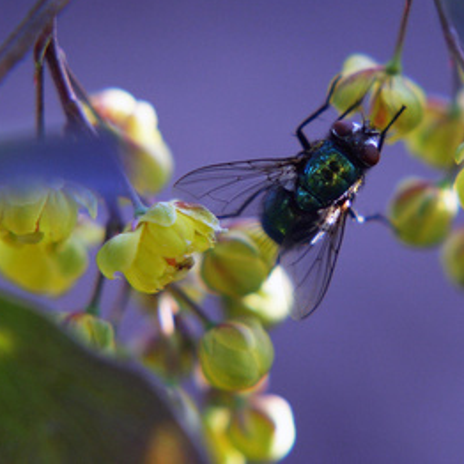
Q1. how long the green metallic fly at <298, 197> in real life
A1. around 1.1 cm

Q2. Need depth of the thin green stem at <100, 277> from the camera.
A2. around 6.9 cm

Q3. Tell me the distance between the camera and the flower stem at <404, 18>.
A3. around 6.8 cm

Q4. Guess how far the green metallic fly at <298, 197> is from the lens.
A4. around 8.0 cm

